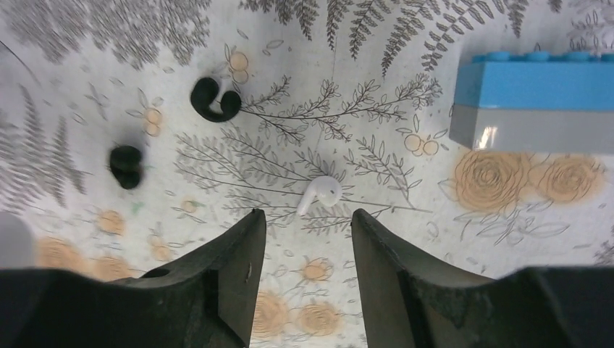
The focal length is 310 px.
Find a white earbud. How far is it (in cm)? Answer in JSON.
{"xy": [325, 186], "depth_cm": 18.6}
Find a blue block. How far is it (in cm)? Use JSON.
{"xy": [536, 81], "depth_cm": 13.1}
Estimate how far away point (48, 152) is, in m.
0.196
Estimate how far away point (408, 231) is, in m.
0.189
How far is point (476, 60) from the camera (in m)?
0.149
